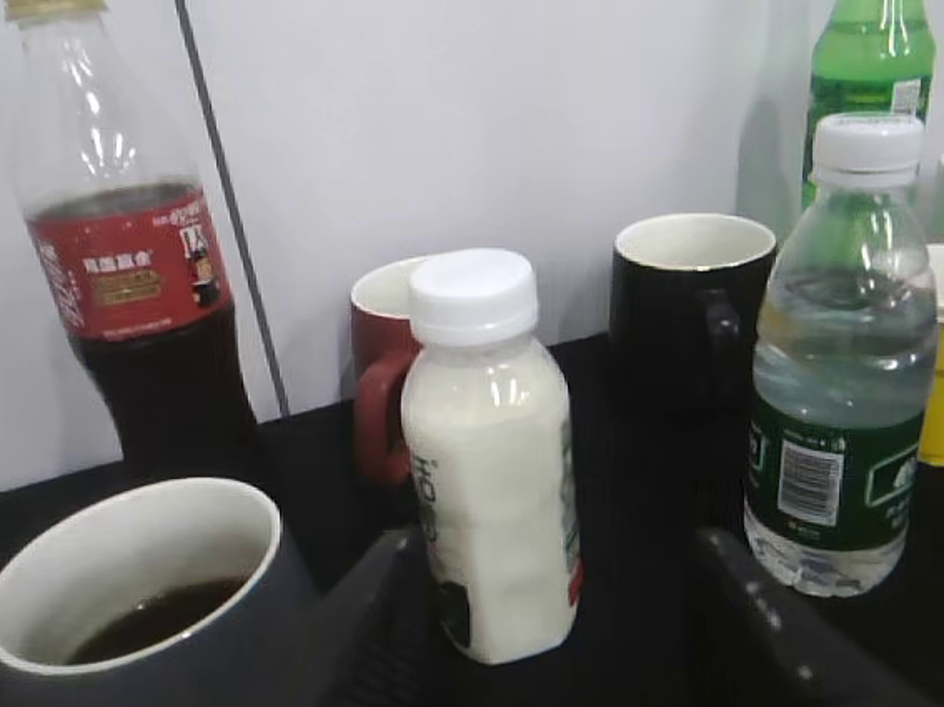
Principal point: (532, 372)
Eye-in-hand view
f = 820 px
Operator: Using a camera-centered coordinate system with x right, y down, z forward, where is the bottle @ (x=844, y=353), in cm?
Robot: (10.1, -0.6, 26.7)
